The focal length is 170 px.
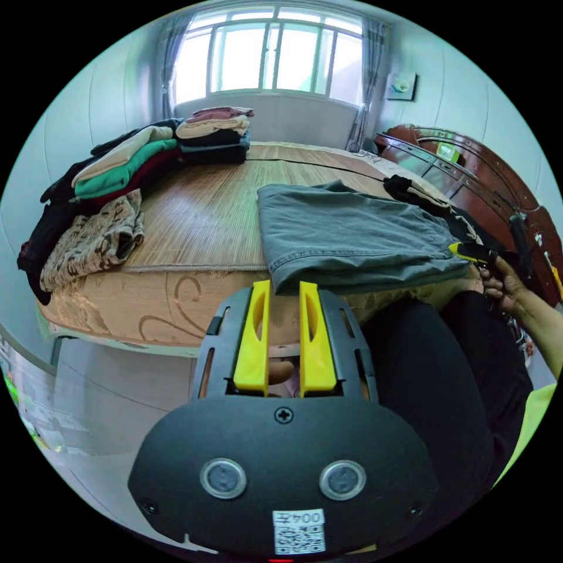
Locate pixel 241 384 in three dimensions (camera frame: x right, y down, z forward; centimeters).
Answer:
(-1.7, 4.0, 6.1)

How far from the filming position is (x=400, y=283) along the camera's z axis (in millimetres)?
240

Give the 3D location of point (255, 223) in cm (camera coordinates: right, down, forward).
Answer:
(-5.7, -13.1, 32.2)

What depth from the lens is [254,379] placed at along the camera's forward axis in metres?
0.062

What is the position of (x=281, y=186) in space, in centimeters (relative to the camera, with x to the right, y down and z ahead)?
(-0.5, -24.1, 35.4)

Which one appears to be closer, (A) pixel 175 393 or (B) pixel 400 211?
(B) pixel 400 211

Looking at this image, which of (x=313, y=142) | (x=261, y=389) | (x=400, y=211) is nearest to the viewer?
(x=261, y=389)

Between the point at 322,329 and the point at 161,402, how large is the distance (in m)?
0.924

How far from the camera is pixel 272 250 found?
0.240 metres

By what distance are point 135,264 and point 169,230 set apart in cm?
10.6

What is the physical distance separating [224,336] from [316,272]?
0.551 ft

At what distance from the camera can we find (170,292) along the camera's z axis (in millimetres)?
236

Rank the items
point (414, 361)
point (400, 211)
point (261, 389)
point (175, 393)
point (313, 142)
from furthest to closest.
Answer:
1. point (313, 142)
2. point (175, 393)
3. point (400, 211)
4. point (414, 361)
5. point (261, 389)

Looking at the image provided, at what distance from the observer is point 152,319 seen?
251mm

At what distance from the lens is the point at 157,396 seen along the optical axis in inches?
21.89

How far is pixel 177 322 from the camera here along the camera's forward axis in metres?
0.256

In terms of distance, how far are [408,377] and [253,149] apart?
4.611ft

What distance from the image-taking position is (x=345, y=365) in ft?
0.221

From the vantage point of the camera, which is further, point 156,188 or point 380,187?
point 380,187

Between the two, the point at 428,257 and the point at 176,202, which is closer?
the point at 428,257

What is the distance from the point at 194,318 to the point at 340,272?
9.62 inches

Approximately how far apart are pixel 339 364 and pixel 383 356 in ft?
0.782

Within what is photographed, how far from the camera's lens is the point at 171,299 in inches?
9.40
